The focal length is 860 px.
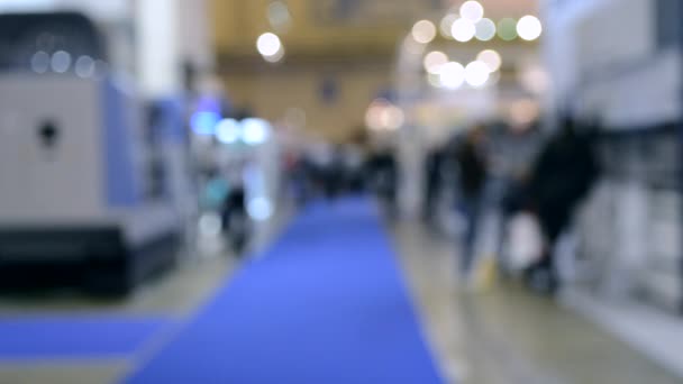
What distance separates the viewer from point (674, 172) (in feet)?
18.5

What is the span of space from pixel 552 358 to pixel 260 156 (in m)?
14.0

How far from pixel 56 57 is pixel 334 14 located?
7.96m

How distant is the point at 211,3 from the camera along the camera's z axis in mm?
22219

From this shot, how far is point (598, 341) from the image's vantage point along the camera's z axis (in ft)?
16.1

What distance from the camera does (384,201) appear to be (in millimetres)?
18969

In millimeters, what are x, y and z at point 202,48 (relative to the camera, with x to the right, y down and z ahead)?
(-2180, -2250, 13461)

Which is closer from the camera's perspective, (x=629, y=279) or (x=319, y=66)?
(x=629, y=279)

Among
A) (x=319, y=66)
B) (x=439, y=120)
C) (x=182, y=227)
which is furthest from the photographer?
(x=319, y=66)

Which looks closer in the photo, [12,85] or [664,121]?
[664,121]

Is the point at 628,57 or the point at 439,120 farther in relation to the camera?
the point at 439,120

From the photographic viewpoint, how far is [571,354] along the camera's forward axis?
4590 millimetres

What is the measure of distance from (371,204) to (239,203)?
11.0 m

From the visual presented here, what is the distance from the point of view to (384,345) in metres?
4.71

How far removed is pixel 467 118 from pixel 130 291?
1135cm

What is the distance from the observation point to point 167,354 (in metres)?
4.57

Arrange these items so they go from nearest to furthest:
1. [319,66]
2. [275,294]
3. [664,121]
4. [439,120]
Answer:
[664,121]
[275,294]
[439,120]
[319,66]

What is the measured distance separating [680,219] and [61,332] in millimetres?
3994

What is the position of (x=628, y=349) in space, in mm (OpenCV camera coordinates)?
(1564, 860, 4668)

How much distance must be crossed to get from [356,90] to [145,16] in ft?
56.3

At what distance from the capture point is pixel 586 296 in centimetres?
639

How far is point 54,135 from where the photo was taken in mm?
6758

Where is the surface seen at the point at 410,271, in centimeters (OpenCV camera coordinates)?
(66, 76, 818)
